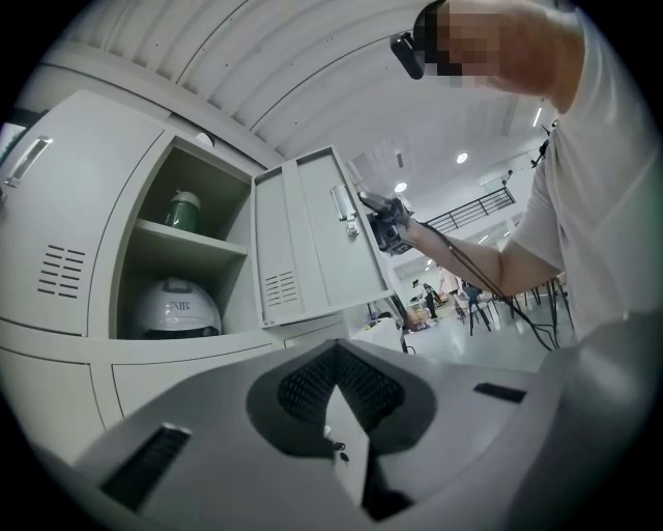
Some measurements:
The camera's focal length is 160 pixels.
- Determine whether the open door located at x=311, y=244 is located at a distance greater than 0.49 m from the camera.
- no
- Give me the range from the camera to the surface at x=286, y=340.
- 30.5 cm
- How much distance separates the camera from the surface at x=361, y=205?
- 32.1 cm
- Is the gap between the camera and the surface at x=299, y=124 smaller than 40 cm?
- no
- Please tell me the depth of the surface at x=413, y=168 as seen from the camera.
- 425.2 cm
